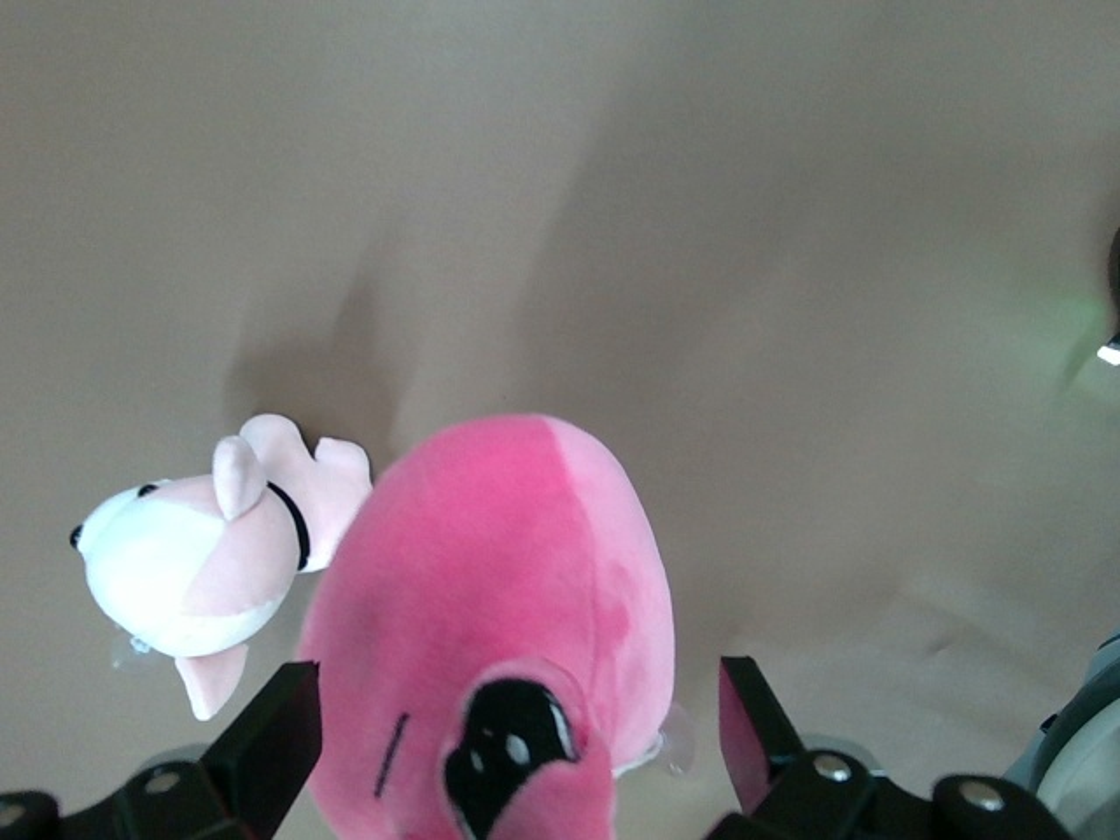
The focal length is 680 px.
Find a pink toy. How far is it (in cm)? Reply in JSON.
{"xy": [487, 630], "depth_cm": 18.8}
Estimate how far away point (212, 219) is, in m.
0.450
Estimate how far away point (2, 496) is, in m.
0.506
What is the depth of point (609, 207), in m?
0.468
